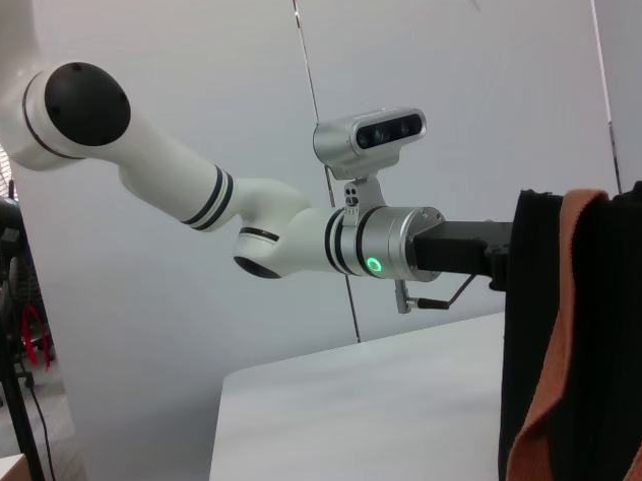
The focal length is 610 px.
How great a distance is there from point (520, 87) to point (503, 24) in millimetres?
88

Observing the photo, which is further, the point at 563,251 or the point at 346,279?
the point at 346,279

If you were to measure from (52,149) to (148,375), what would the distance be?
46.8 cm

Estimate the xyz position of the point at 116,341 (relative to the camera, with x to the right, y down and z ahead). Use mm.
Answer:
(-274, 136, 832)

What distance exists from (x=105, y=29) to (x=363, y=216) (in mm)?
497

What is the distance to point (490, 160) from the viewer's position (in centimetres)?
86.3

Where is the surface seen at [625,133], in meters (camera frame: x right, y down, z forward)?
(0.426, -0.150, 0.866)

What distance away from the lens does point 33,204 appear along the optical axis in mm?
806

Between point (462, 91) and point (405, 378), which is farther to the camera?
point (462, 91)

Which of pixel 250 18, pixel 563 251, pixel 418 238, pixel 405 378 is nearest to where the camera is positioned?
pixel 563 251

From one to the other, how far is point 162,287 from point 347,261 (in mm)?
408

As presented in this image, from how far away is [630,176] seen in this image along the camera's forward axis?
87.1cm

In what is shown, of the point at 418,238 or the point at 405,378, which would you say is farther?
the point at 405,378

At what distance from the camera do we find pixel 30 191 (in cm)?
80.4

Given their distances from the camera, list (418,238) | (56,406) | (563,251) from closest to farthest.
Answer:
(563,251)
(418,238)
(56,406)

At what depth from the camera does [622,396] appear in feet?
0.878

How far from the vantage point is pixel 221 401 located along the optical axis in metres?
0.712

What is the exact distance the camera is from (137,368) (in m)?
0.838

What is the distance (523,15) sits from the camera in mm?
849

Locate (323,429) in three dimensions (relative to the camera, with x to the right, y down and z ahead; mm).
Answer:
(2, 177, 576)

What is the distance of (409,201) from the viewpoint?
857 mm

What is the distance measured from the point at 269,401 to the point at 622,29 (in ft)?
2.226

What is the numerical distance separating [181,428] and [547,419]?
2.202 ft
